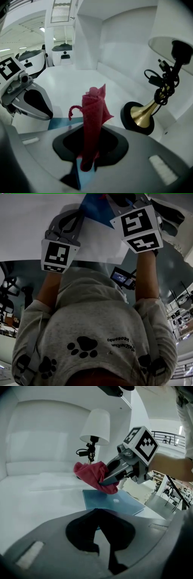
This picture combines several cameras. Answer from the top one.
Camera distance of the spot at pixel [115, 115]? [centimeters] 18.0 cm
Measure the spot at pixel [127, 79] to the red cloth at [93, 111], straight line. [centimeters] 30.0 cm
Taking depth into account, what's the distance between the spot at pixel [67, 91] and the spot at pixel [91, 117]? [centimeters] 21.8 cm
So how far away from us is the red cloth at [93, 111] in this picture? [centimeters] 7.6 cm
